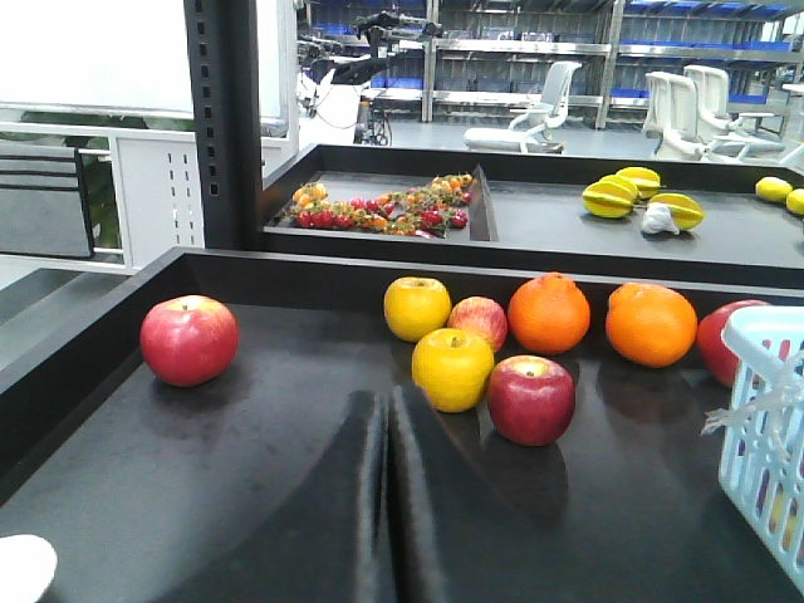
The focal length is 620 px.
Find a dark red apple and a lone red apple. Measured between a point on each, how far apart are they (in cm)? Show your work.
Dark red apple: pixel (530, 400), depth ≈ 55.1 cm
Lone red apple: pixel (190, 339), depth ≈ 61.1 cm
Difference in the image plane ≈ 32.4 cm
Depth difference = 61.1 − 55.1 = 6.0 cm
Distance = √(difference in the image plane² + depth difference²) = √(32.4² + 6.0²) = 33.0 cm
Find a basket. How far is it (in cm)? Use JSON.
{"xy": [774, 415], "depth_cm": 42.7}
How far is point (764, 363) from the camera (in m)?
0.433
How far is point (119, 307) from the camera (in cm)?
67.3
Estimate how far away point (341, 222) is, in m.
1.173
